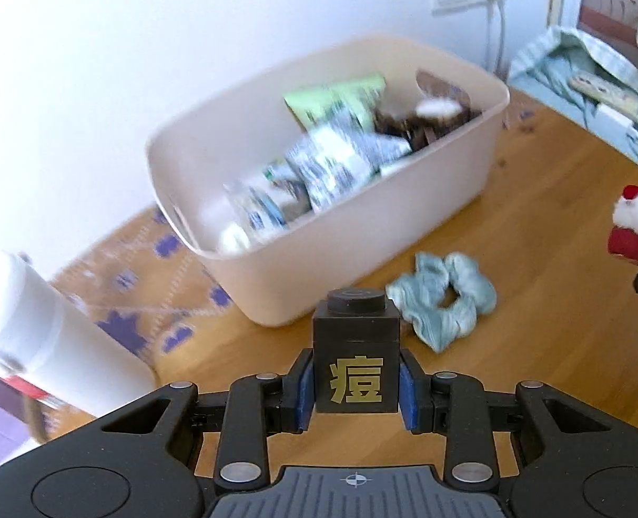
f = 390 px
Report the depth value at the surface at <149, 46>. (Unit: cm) 33.8 centimeters.
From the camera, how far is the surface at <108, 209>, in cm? 41.5 centimeters.
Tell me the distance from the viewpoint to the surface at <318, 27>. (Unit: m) 0.444 meters.
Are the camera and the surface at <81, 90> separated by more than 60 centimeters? No.
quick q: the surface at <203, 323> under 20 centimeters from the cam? No.
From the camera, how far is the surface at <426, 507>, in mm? 50 millimeters.
